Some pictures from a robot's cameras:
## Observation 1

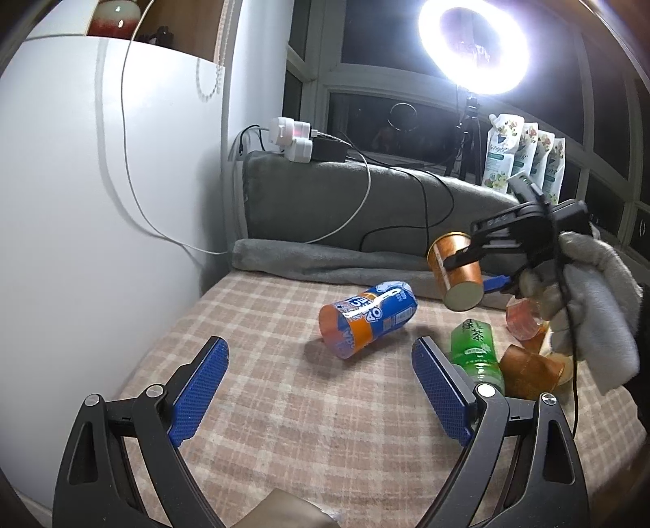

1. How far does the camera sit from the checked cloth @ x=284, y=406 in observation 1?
Around 219 mm.
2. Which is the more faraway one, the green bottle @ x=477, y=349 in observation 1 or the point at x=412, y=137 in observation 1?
That's the point at x=412, y=137 in observation 1.
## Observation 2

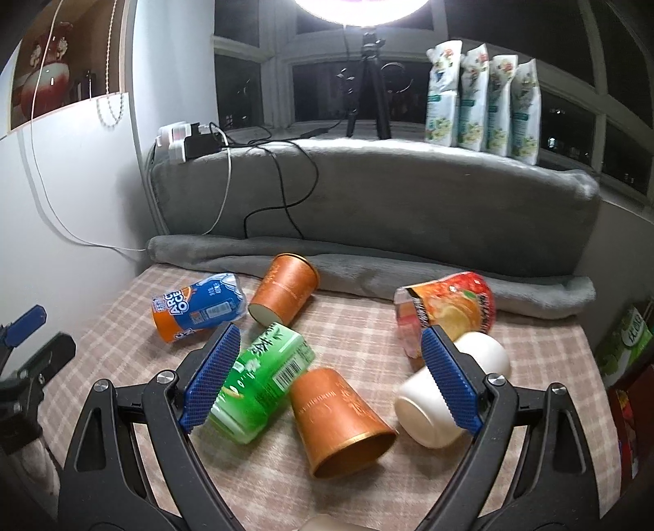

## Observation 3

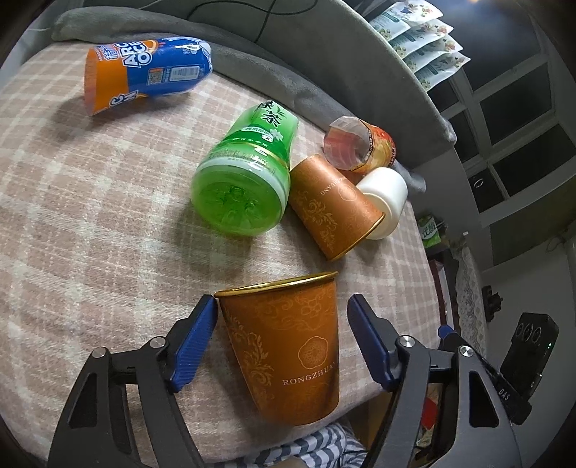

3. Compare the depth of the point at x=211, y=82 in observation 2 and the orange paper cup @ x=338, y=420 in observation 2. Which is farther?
The point at x=211, y=82 in observation 2 lies farther out.
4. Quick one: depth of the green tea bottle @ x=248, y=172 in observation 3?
It's about 118 mm away.
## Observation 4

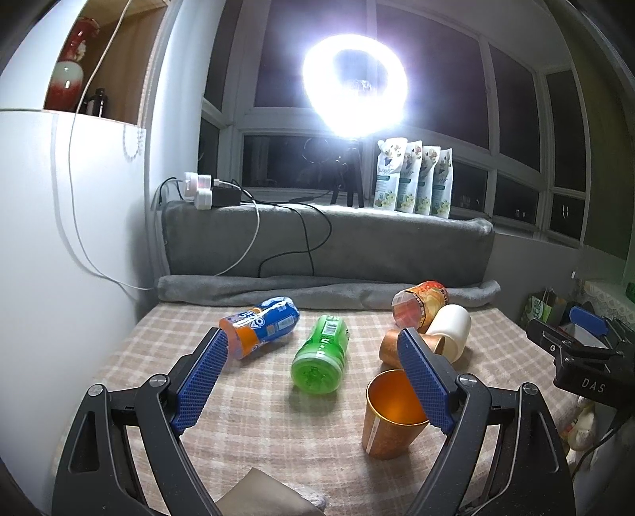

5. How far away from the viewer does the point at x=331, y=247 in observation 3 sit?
It's roughly 188 mm from the lens.
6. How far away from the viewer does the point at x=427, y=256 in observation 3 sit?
About 764 mm.
